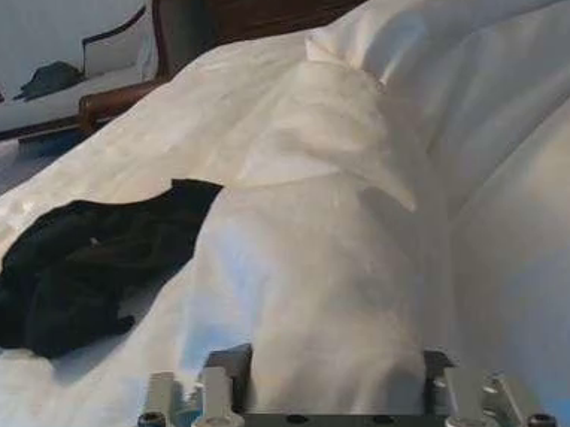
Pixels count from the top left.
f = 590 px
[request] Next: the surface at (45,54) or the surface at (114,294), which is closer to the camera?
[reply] the surface at (114,294)
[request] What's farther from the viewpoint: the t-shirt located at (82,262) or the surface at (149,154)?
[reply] the surface at (149,154)
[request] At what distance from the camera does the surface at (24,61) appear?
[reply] around 4369 mm
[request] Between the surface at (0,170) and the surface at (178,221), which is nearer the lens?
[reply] the surface at (178,221)
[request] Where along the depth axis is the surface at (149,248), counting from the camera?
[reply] around 647 mm
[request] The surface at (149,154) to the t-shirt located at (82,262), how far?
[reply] around 499 mm
